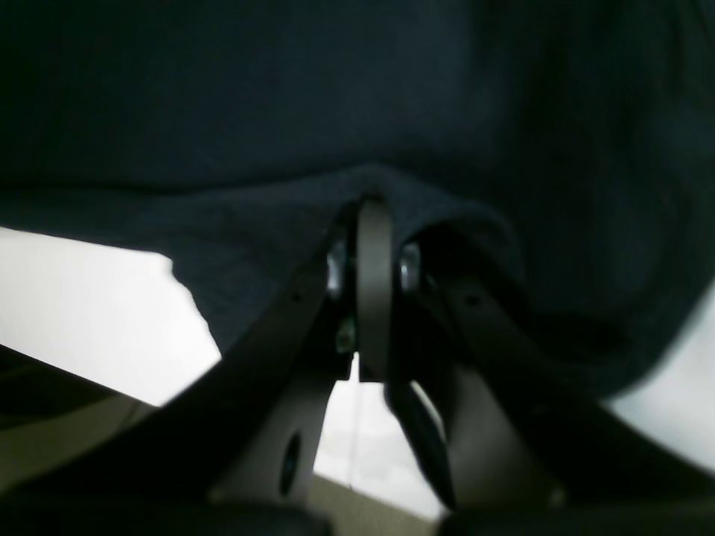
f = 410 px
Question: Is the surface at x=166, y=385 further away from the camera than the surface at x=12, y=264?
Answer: nope

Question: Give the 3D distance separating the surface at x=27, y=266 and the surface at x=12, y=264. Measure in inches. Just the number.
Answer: 0.7

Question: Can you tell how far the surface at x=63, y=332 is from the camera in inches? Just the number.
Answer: 11.8

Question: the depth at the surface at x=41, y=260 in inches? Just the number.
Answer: 11.8

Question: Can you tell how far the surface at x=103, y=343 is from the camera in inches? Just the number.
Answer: 11.1

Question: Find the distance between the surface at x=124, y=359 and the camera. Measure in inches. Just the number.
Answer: 10.9

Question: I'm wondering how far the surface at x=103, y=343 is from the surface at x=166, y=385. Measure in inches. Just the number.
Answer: 2.3

